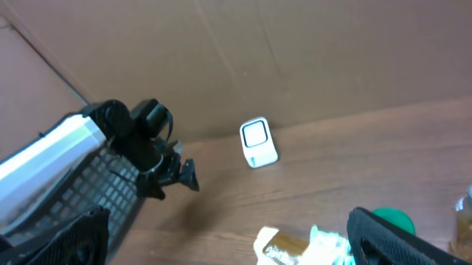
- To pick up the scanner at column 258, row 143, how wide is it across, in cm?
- I'd put it at 8.8 cm.
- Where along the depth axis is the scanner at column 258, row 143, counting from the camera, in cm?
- Approximately 69.0 cm.
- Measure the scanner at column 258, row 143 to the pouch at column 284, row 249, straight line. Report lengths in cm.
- It's about 31.5 cm.
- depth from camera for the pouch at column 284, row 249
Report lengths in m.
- It's roughly 0.432 m from the lens.
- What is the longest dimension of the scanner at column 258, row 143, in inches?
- 5.7 in.
